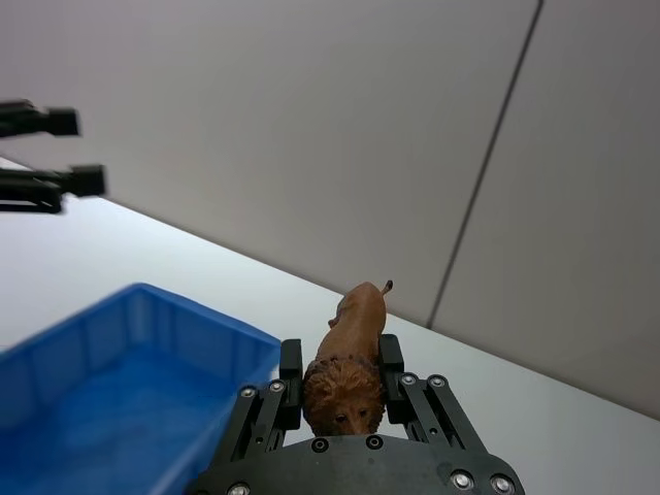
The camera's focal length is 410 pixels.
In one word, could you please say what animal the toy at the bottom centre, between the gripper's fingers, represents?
Lion

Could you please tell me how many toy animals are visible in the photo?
One toy animal

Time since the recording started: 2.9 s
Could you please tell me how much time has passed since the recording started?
2.9 s

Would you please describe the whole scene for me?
A black gripper holds a brown toy lion above a white surface. An open blue container is at the lower left, and part of another dark device reaches in from the left edge. A plain greyish wall with a dark vertical seam fills the background.

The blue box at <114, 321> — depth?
39.5cm

